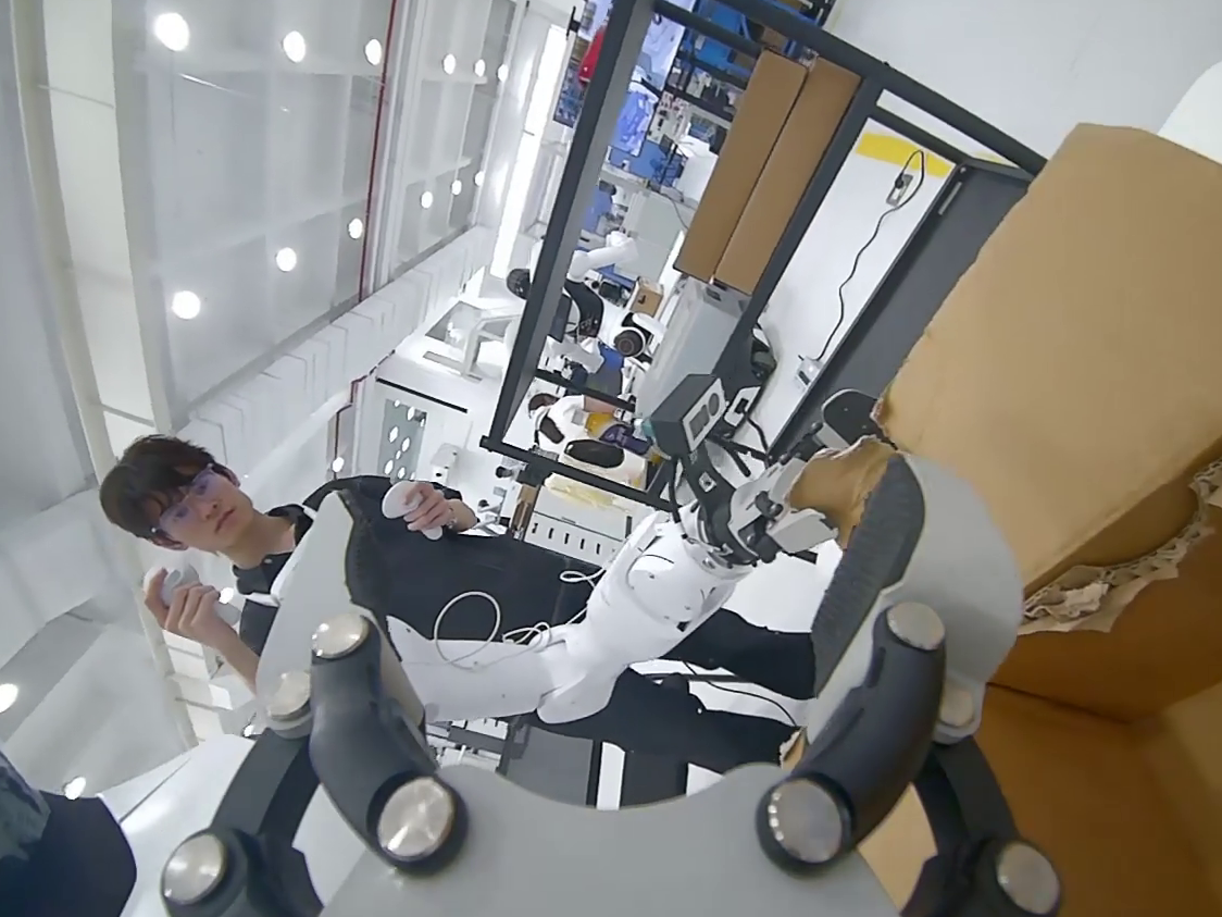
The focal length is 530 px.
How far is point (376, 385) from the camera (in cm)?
456.9
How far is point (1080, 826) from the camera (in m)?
0.219
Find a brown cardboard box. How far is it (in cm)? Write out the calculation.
Location: (774, 85)
Endpoints: (692, 274), (786, 59)
Apparent span = sqrt((786 - 692)^2 + (274 - 59)^2) = 235 px
Real span ≈ 29.4 cm
Depth = focal length * real span / apparent span = 530 * 29.4 / 235 = 66.3 cm
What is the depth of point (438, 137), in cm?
469.5
